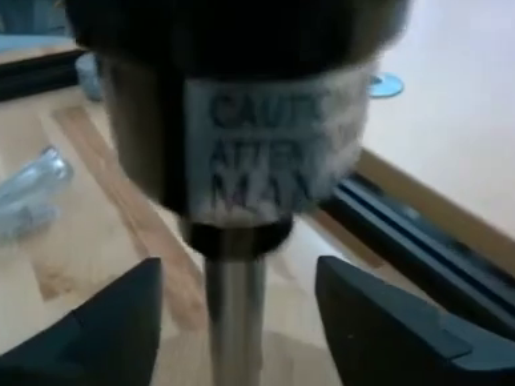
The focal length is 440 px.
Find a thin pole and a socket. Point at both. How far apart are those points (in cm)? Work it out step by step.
Thin pole: pixel (236, 325), depth ≈ 9.1 cm
Socket: pixel (234, 85), depth ≈ 5.4 cm
Difference in the image plane ≈ 4.0 cm
Depth difference = 9.1 − 5.4 = 3.7 cm
Straight-line distance = √(difference in the image plane² + depth difference²) = √(4.0² + 3.7²) = 5.4 cm
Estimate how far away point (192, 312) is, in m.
0.242
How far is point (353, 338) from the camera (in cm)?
9.0
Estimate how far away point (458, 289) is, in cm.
23.2
